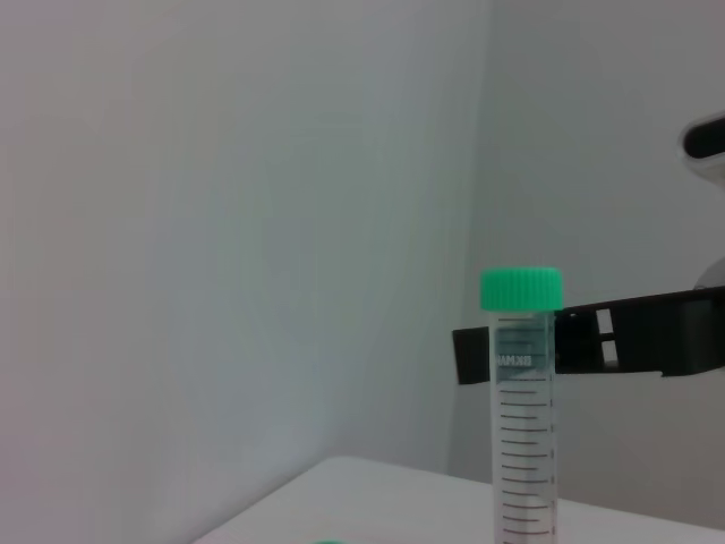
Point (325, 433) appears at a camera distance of 74.5 cm.
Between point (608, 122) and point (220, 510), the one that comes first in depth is point (220, 510).
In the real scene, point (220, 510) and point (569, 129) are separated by 75.4 cm, point to point.
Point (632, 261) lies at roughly 100.2 cm from the camera.
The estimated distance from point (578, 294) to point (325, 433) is 49.1 cm.
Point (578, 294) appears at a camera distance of 103.9 cm.
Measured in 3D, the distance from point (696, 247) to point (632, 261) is 8.3 cm.
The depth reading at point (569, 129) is 104.2 cm.
